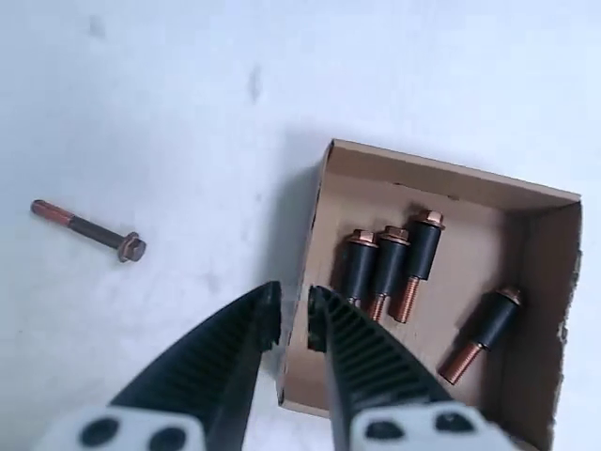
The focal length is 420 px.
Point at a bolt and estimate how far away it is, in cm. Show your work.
Location: (130, 248)
Opposite edges: (43, 217), (144, 252)
Apparent size = √((144 − 43)² + (252 − 217)²) = 107 px
True size ≈ 6.0 cm
Distance = focal length × true size / apparent size = 420 × 6.0 / 107 = 23.6 cm
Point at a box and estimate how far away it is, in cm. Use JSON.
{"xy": [512, 232], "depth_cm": 27.2}
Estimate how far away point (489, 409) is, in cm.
26.3
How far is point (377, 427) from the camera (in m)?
0.076
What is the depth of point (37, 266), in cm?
25.3
